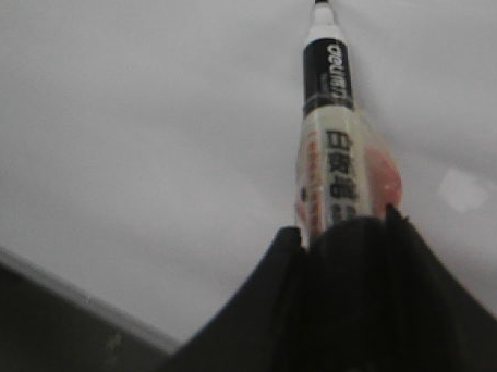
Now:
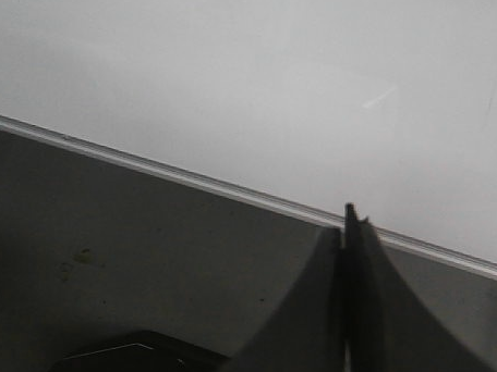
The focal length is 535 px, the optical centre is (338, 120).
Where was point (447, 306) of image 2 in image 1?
out of view
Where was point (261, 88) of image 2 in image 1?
hidden
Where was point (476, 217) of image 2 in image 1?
out of view
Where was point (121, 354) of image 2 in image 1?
out of view
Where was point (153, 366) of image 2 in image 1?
out of view
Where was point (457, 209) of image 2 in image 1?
out of view
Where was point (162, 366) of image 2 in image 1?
out of view
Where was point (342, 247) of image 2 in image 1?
on the gripper
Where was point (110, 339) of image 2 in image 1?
out of view
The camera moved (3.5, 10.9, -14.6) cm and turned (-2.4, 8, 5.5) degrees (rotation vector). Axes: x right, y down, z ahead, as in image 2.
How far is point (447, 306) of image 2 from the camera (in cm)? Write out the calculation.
Match in image 1: out of view, so can't triangulate
Estimated depth: about 111.4 cm
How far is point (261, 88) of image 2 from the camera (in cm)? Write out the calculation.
Match in image 1: hidden, so can't triangulate
Estimated depth: about 41.3 cm
